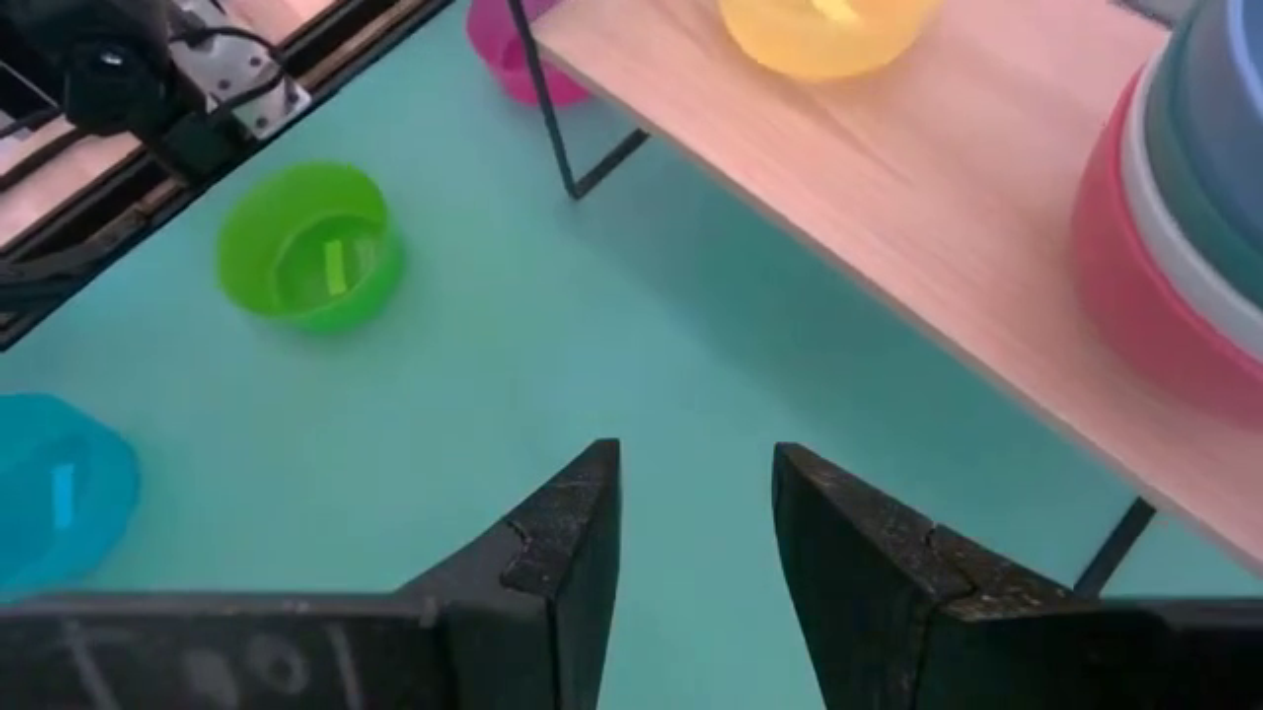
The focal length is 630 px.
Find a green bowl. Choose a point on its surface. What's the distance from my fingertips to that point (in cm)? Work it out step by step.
Where the fingertips would meet: at (697, 464), depth ≈ 10.9 cm
Green bowl: at (308, 239), depth ≈ 48.4 cm
Forward = object depth - fingertip depth = 48.4 - 10.9 = 37.5 cm
Right of the fingertips ≈ -26.3 cm
Down from the fingertips ≈ -10.9 cm
Distance = sqrt(forward^2 + right^2 + down^2) = sqrt(37.5^2 + (-26.3)^2 + (-10.9)^2) = 47.1 cm
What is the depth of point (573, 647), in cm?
6.8
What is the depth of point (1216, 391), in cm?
20.6
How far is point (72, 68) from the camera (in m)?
0.372
